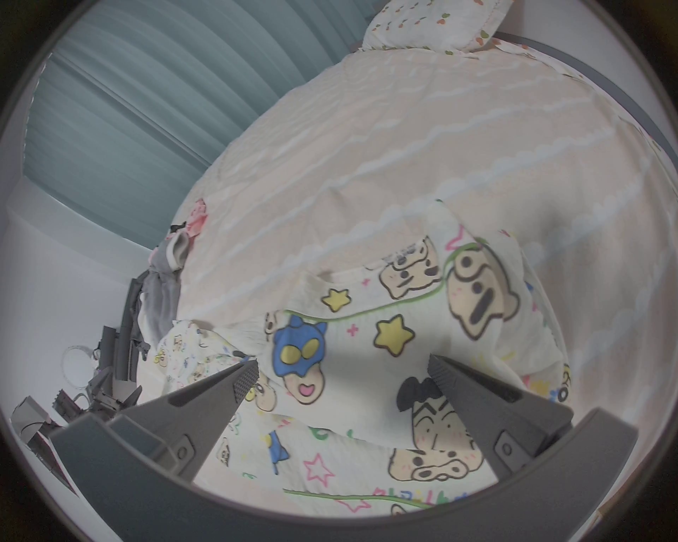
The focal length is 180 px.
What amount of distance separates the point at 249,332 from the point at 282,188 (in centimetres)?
20.8

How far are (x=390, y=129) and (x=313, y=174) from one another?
118 mm

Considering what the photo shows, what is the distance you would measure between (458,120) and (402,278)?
0.199 meters

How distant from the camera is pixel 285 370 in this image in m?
0.106

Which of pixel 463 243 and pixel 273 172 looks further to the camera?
pixel 273 172

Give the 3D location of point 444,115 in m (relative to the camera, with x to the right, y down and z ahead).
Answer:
(0.126, -0.185, 0.156)

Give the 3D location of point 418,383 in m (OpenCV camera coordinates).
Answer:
(0.042, 0.058, 0.082)

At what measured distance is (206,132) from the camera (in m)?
0.941

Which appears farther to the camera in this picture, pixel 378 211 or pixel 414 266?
pixel 378 211

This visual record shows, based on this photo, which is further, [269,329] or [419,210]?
[269,329]

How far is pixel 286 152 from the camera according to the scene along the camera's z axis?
0.311m

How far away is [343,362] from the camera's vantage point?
0.101 meters

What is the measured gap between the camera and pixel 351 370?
0.320ft

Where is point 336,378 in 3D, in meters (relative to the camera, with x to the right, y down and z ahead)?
(-0.001, 0.063, 0.098)

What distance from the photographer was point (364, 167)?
0.186 m

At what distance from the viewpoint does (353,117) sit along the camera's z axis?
9.55 inches

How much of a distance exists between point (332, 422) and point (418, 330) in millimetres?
75

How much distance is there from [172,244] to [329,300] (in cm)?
52.2

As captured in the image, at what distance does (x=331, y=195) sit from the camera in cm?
19.5

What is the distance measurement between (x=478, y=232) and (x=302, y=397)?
0.164 m

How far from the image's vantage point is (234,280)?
0.784 feet

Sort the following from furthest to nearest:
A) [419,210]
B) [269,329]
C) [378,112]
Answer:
[378,112] → [269,329] → [419,210]

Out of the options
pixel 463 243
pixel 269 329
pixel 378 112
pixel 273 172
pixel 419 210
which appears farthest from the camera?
pixel 273 172
